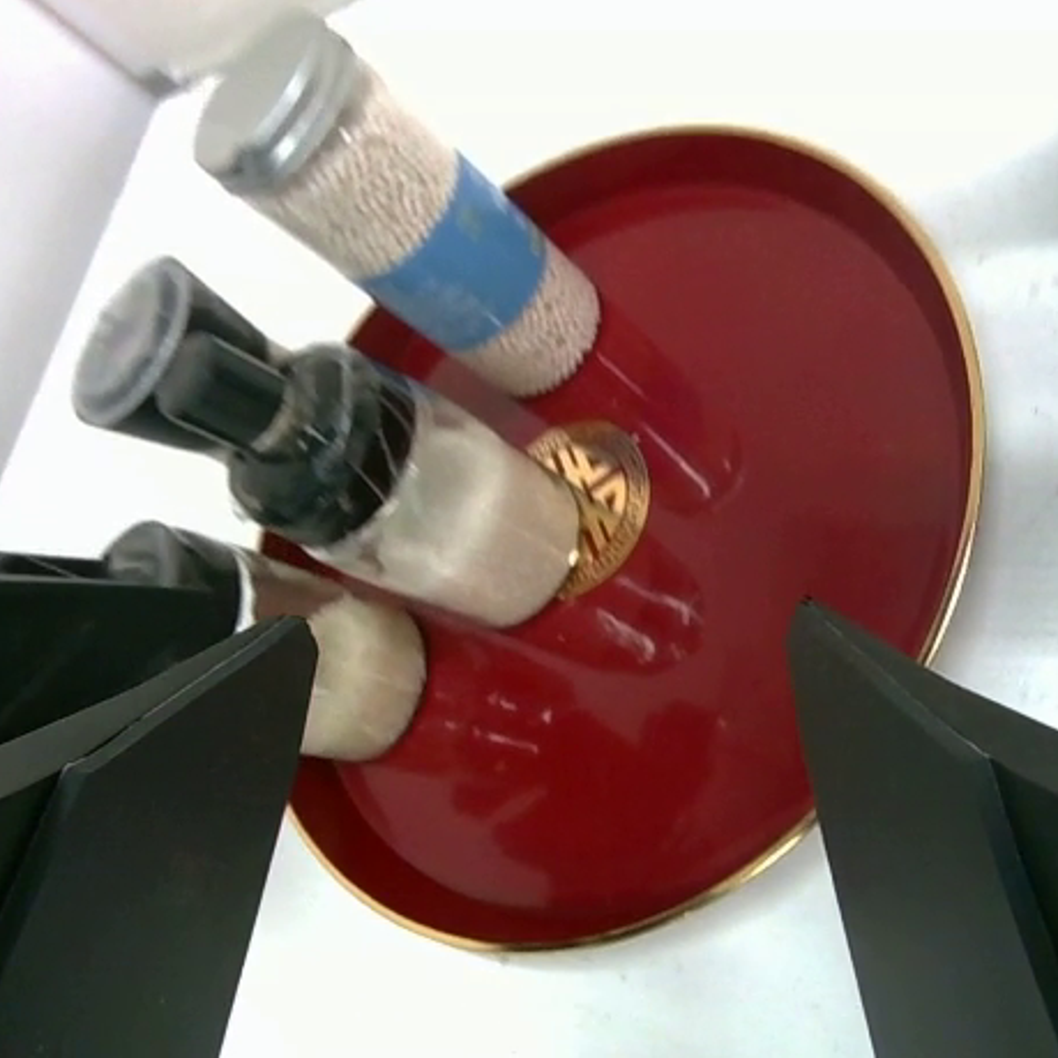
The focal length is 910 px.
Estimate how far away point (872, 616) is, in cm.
26.0
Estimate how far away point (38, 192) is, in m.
0.742
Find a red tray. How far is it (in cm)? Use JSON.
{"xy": [565, 798], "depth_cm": 29.7}
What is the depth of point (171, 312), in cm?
28.7
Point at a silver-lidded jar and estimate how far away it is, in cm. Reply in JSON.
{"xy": [305, 134], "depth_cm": 25.6}
